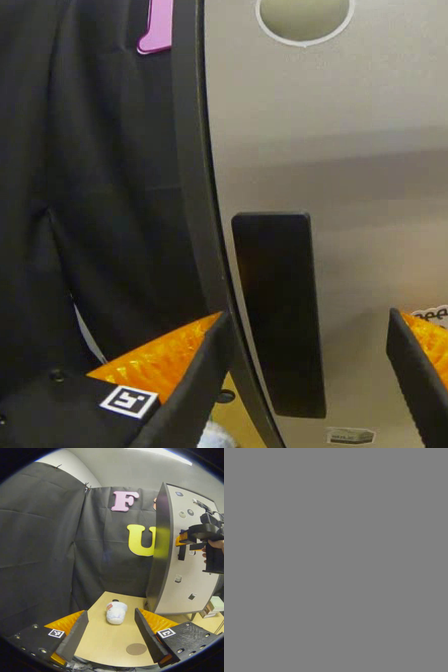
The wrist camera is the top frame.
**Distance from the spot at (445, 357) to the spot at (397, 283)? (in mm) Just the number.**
54

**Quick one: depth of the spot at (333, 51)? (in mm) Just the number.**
113

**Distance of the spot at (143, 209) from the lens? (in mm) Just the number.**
742

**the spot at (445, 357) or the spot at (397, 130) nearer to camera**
spot at (445, 357)

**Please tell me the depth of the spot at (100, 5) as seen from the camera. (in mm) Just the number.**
656

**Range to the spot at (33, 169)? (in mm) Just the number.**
763

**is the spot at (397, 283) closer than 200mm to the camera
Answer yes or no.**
yes

